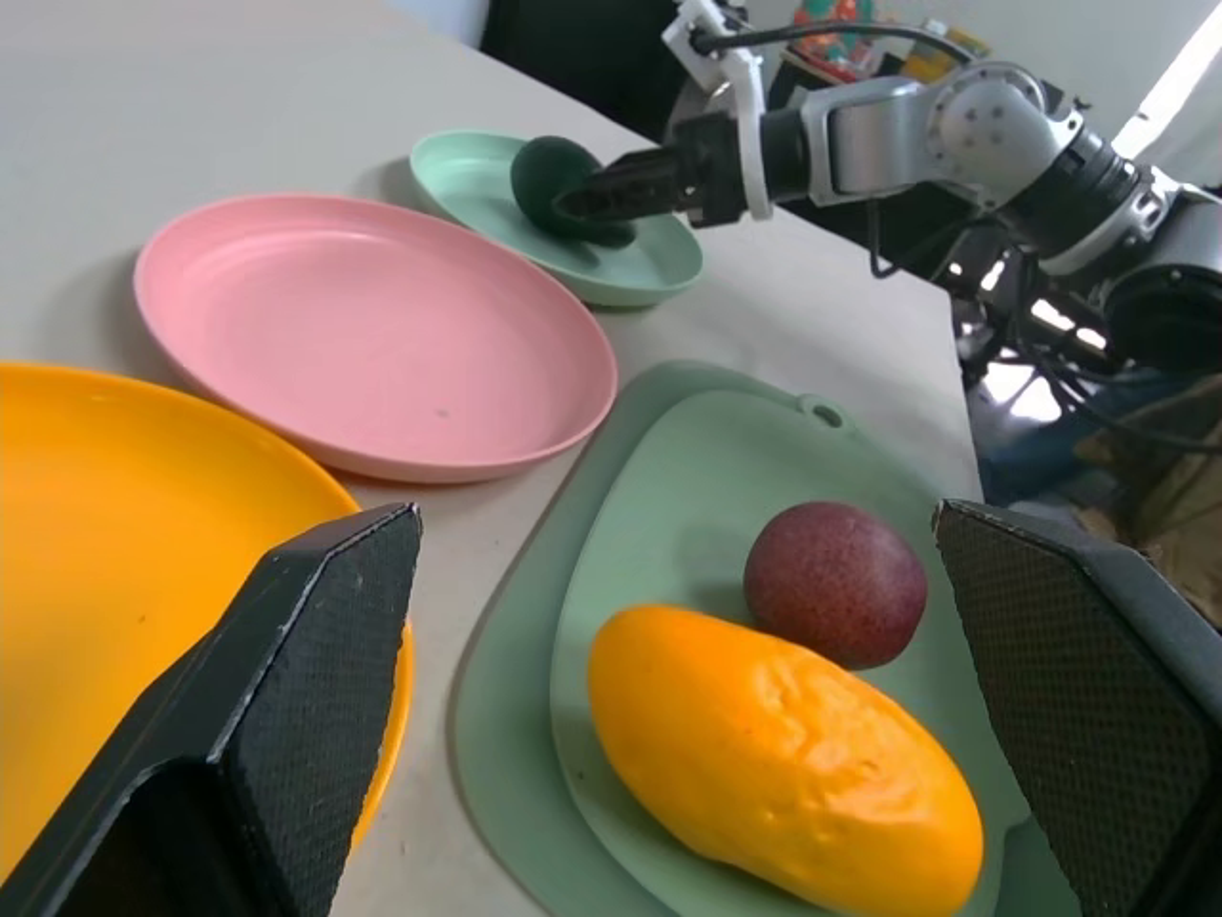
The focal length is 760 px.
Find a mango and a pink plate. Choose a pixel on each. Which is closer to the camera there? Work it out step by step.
Mango: at (783, 768), depth ≈ 16.9 cm
Pink plate: at (384, 335), depth ≈ 32.5 cm
Comparison: 16.9 < 32.5
Answer: mango
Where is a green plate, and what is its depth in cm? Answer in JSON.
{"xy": [461, 170], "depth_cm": 48.2}
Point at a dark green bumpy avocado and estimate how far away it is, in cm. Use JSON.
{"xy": [548, 167], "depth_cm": 42.8}
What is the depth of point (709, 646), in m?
0.186
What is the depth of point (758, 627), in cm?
25.8
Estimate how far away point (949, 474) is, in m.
0.427
